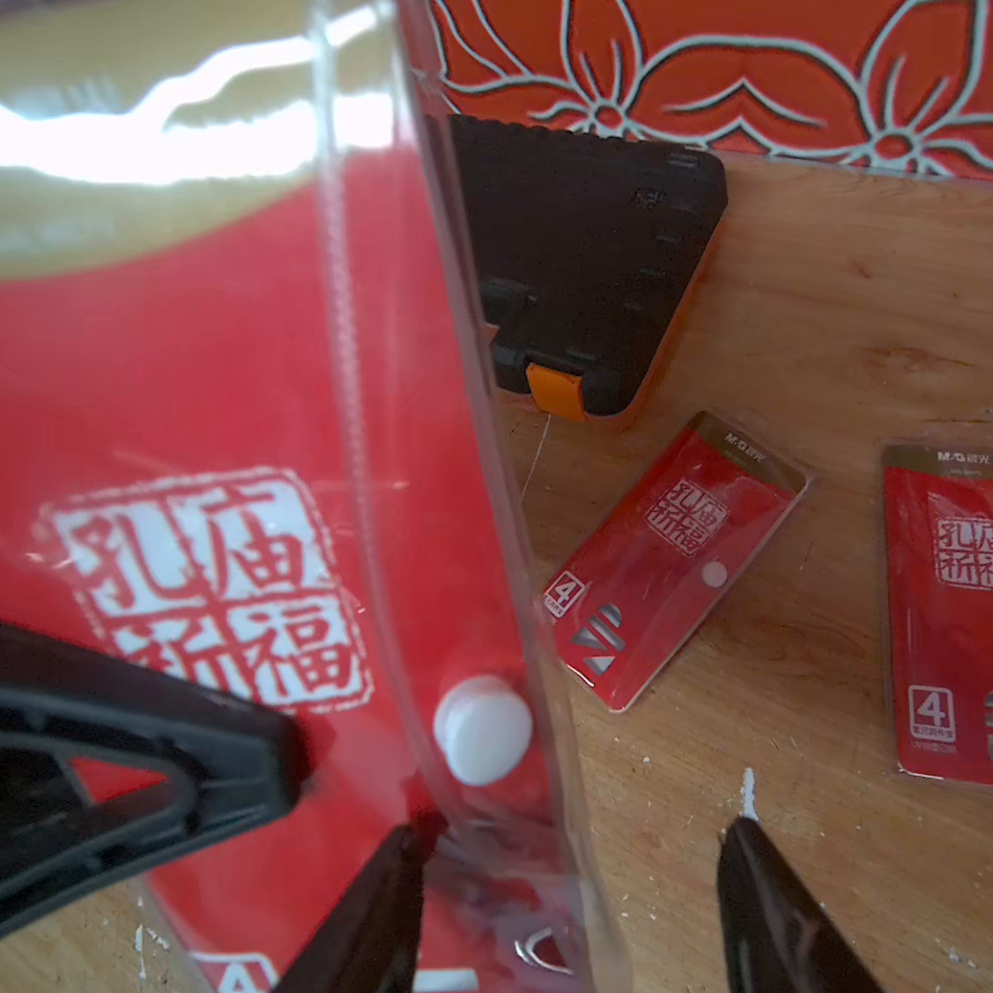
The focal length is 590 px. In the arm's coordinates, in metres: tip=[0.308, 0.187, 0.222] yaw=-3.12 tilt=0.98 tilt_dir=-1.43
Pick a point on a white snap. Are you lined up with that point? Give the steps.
White snap: pixel (484, 730)
Spot straight below the gripper: (657, 864)
Offset right in the picture: about -0.011 m
Offset up in the picture: about 0.014 m
Picture right, in the arm's axes = (cos(yaw), sin(yaw)) = (cos(-3.12), sin(-3.12)) = (-1.000, -0.022)
Picture up, in the arm's axes = (-sin(yaw), cos(yaw)) = (0.022, -1.000)
Move = offset right * picture right + offset up * picture up = -0.011 * (-1.000, -0.022) + 0.014 * (0.022, -1.000) = (0.011, -0.014) m
New position = tip + move = (0.308, 0.187) + (0.011, -0.014) = (0.319, 0.173) m
Length of the move = sqrt(0.011^2 + (-0.014)^2) = 0.018 m
Lined up (within 0.02 m)? 0.018 < 0.02, so yes
